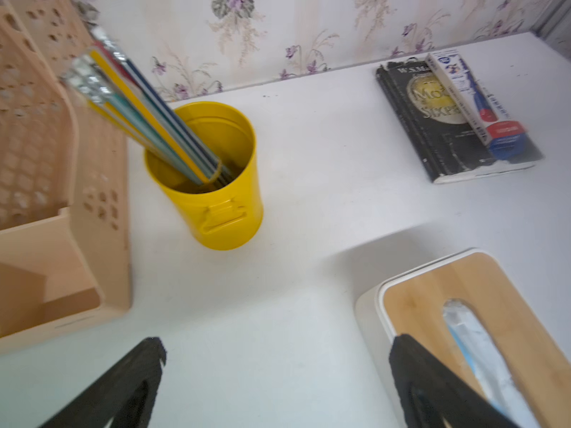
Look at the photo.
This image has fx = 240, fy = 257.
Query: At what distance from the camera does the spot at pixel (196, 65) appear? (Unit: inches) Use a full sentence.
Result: The spot at pixel (196, 65) has a depth from the camera of 14in.
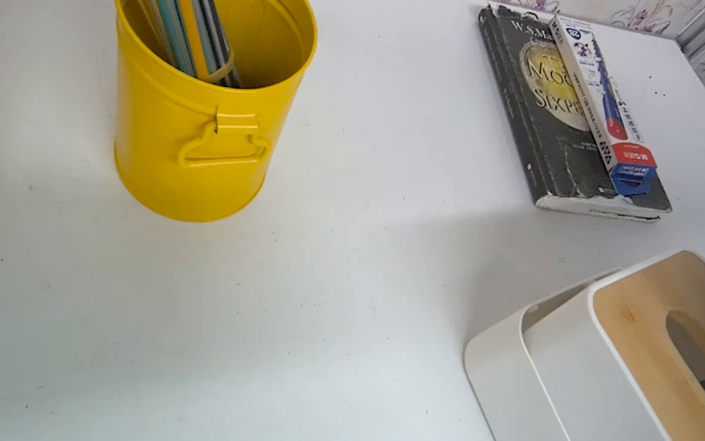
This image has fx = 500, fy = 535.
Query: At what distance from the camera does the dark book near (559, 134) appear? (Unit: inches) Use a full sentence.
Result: The dark book near (559, 134) has a depth from the camera of 18in.
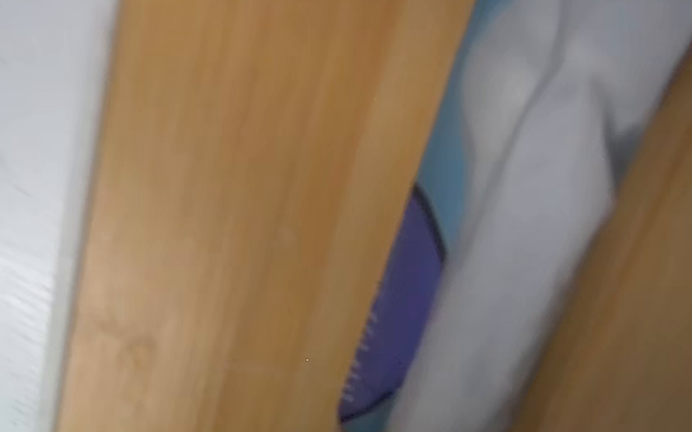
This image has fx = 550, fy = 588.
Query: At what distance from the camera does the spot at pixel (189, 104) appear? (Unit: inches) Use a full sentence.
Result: The spot at pixel (189, 104) has a depth from the camera of 4in.
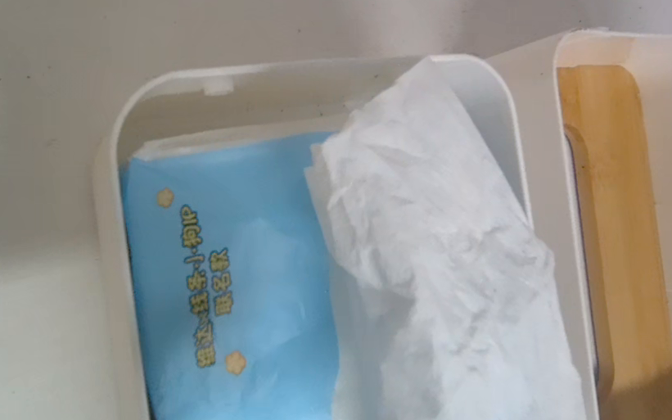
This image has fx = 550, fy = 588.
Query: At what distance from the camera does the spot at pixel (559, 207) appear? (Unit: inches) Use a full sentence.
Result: The spot at pixel (559, 207) has a depth from the camera of 8in.
